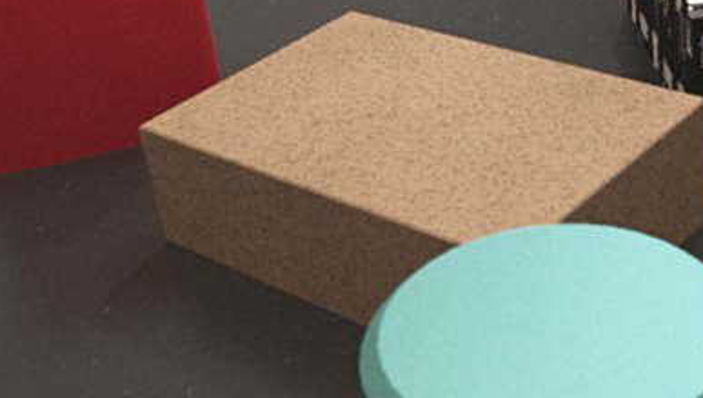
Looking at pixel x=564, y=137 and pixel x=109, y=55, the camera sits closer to pixel x=564, y=137.
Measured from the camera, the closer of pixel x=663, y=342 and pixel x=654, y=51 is pixel x=663, y=342.
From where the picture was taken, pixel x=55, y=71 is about fifty-four centimetres away.
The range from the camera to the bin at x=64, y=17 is fifty-three centimetres.
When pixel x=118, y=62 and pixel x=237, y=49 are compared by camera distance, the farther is pixel x=237, y=49.
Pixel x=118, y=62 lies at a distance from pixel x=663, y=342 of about thirty-six centimetres.
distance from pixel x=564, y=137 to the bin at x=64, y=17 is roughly twenty-two centimetres
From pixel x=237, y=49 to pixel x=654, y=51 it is twenty-one centimetres.
